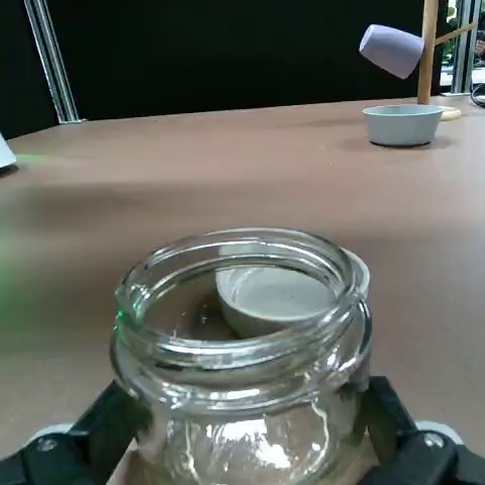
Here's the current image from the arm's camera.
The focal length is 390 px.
Is the jar less than 2cm from the gripper's fingertips? -> No
